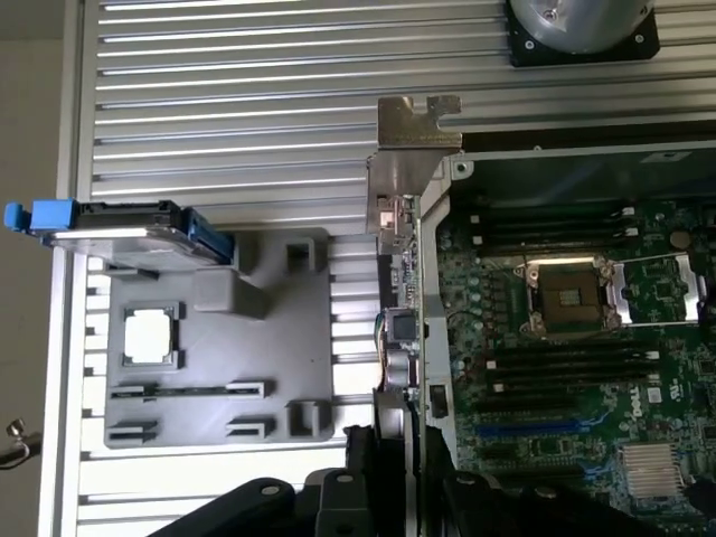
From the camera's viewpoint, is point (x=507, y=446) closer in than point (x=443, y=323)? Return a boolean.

false

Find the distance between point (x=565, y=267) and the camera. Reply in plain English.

It's about 42.3 cm away.

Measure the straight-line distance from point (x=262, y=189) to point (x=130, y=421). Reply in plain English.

About 26.1 cm apart.

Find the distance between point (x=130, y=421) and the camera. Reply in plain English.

That's 41.7 cm.

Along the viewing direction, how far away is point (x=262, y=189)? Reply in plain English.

Point (x=262, y=189) sits about 46.1 cm away.

